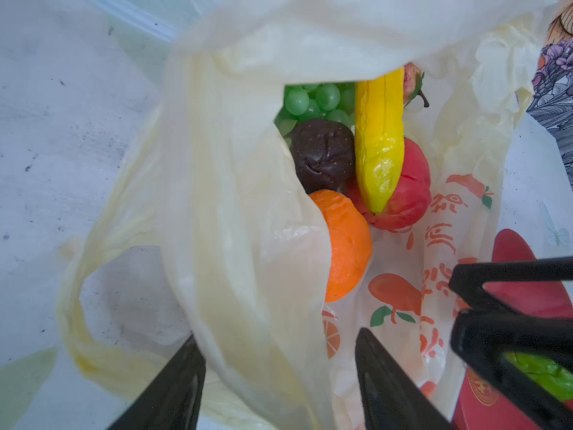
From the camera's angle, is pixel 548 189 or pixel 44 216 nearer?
pixel 44 216

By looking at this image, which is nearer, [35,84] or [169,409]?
[169,409]

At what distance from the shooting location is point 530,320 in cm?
8.3

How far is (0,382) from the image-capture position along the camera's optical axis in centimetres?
10.9

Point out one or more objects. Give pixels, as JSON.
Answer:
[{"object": "plastic bag", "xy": [237, 208]}]

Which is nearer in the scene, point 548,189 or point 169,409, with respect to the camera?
point 169,409

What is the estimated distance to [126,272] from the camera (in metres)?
0.139

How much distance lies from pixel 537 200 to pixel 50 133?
68.5 centimetres

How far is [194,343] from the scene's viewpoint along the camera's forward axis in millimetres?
82

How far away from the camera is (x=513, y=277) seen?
13.3 cm

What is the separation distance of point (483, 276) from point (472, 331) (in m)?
0.064

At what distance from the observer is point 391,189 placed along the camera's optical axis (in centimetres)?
16.6

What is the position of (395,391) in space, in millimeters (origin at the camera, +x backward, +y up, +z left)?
(-67, -45, -29)

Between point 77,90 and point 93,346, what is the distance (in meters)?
0.144

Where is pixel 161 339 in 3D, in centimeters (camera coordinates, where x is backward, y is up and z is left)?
(-14.0, -6.7, 7.2)

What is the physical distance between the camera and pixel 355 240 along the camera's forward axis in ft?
0.455

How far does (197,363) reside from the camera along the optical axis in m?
0.081
